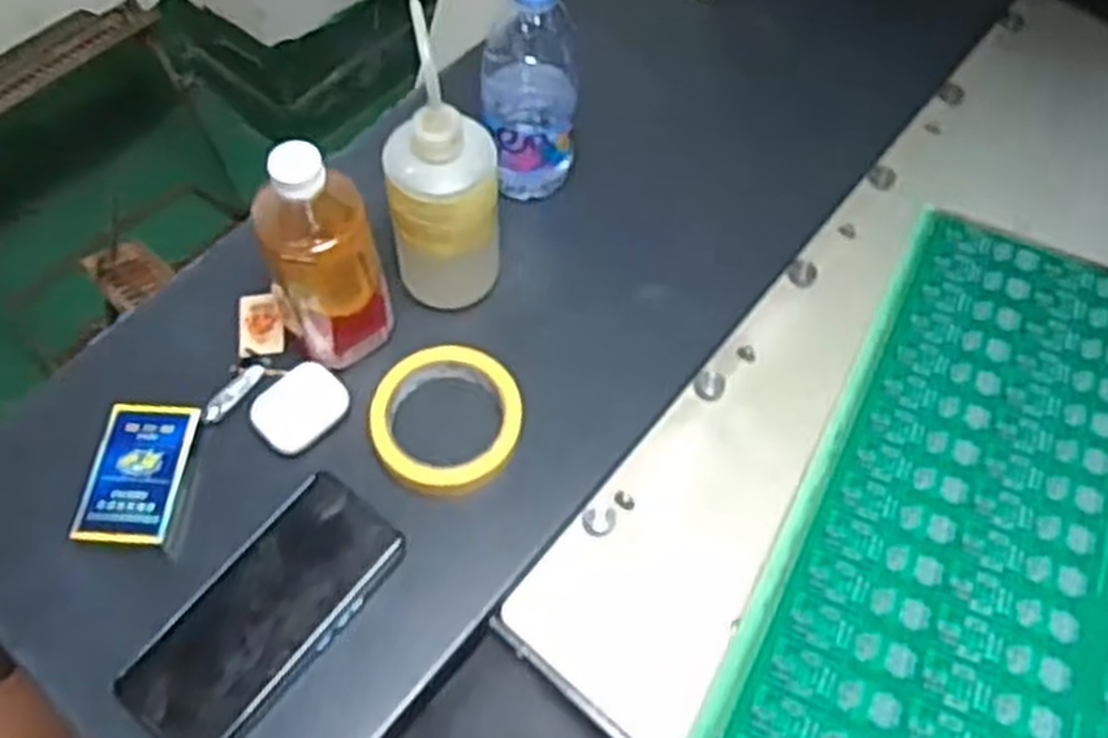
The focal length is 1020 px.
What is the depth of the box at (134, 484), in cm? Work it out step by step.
Edge pixels: (156, 405), (115, 544)
Real size ≈ 9.1 cm
Apparent size = √((156 - 115)² + (544 - 405)²) = 145 px
Depth = focal length × real size / apparent size = 1020 × 9.1 / 145 = 64.0 cm
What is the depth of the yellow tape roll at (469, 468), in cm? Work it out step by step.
Edge pixels: (368, 418), (524, 418)
Real size ≈ 10.2 cm
Apparent size = 524 - 368 = 156 px
Depth = focal length × real size / apparent size = 1020 × 10.2 / 156 = 66.7 cm
